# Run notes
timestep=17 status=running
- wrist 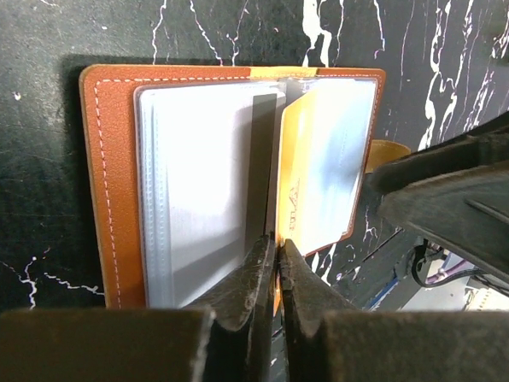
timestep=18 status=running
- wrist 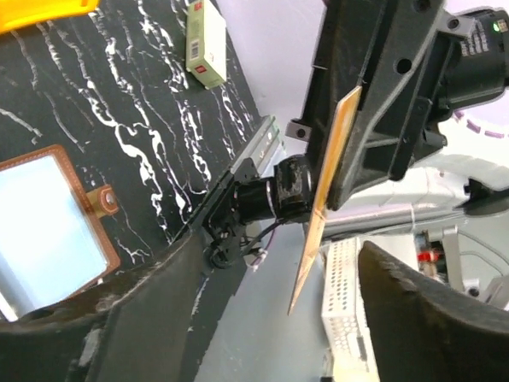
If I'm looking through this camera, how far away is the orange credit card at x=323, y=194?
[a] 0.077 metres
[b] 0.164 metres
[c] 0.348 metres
b
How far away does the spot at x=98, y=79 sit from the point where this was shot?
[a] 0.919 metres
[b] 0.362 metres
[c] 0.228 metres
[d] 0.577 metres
b
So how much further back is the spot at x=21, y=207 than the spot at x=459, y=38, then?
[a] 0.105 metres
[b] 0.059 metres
b
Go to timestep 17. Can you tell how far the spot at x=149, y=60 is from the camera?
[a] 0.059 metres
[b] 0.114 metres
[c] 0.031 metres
b
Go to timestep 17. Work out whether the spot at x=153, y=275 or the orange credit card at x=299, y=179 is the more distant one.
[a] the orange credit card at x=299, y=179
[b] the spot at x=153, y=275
a
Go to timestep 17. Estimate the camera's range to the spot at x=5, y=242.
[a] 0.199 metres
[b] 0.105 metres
b
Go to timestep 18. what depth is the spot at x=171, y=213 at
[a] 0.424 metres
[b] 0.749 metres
a
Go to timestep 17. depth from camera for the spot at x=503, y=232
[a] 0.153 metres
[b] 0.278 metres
a
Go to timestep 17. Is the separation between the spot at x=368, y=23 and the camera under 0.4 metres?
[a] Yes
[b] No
a
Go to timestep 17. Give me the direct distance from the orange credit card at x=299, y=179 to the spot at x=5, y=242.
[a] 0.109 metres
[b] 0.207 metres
a
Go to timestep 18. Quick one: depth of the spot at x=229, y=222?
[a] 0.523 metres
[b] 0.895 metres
a
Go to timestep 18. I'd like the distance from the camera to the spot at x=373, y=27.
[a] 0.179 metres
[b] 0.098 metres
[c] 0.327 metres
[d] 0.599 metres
a
